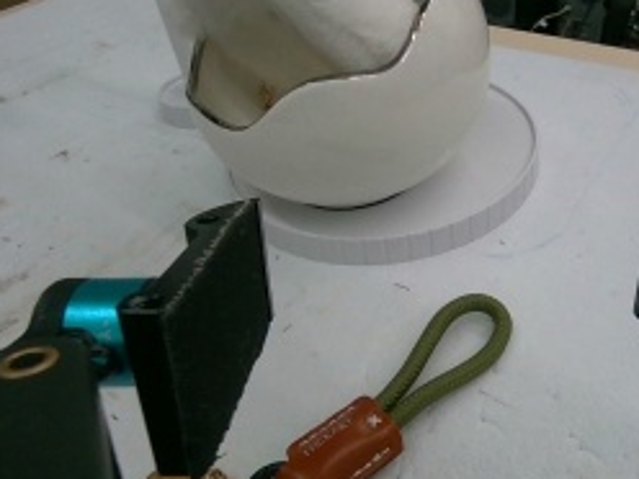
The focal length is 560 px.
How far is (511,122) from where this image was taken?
0.986ft

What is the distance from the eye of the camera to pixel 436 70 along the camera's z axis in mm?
205

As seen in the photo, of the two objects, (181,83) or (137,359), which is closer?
(137,359)

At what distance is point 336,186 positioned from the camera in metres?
0.231

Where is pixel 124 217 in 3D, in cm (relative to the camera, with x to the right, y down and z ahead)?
(-10.0, -1.1, 31.6)

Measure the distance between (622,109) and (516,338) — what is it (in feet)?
0.617

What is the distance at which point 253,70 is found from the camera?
284mm

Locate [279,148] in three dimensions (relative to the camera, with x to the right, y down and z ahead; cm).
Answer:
(-1.4, -3.4, 21.8)

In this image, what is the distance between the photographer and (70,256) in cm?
29.9

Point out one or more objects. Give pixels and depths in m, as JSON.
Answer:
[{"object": "keychain", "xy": [377, 408], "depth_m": 0.181}]

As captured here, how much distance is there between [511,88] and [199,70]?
0.641ft

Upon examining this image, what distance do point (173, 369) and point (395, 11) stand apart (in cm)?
15.7

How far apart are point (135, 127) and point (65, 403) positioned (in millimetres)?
351

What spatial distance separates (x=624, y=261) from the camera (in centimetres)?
22.6

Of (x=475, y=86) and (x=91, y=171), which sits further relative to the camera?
(x=91, y=171)

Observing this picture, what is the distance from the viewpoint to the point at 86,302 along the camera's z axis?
88mm

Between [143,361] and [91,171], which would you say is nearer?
[143,361]

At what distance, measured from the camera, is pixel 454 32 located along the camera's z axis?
0.208 m
